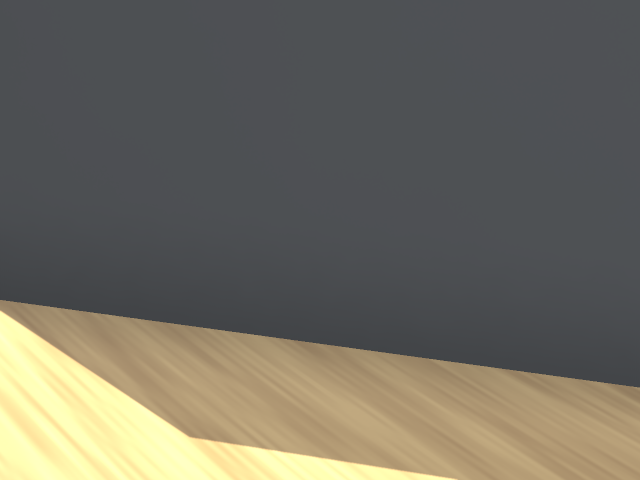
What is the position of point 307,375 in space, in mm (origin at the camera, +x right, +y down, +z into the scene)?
(-4, 40, 445)

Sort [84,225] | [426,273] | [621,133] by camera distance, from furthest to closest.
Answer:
[84,225] → [426,273] → [621,133]

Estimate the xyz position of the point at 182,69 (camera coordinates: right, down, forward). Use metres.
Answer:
(-0.041, -0.051, 0.456)

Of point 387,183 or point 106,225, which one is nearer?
point 387,183

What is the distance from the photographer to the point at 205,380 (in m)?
0.440

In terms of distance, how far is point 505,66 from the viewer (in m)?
0.427

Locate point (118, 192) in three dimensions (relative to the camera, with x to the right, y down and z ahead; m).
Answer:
(-0.063, -0.015, 0.474)

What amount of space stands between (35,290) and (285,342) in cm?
8.6

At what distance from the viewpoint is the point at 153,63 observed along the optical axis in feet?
1.504

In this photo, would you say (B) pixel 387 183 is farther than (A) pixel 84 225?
No

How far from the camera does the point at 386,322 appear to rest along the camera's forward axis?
18.13 inches

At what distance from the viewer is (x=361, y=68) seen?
440 millimetres

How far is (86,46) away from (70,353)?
0.306 ft

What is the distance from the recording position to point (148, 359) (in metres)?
0.453

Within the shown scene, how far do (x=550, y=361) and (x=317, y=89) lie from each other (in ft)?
0.346

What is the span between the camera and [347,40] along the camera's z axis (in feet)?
1.439

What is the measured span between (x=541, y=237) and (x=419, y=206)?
3.7 centimetres

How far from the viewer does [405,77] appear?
17.20 inches

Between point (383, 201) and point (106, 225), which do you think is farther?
point (106, 225)

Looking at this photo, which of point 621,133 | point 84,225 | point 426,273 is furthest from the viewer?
point 84,225

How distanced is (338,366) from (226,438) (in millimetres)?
60

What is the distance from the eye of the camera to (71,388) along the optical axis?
1.416 feet

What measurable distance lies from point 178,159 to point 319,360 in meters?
0.075
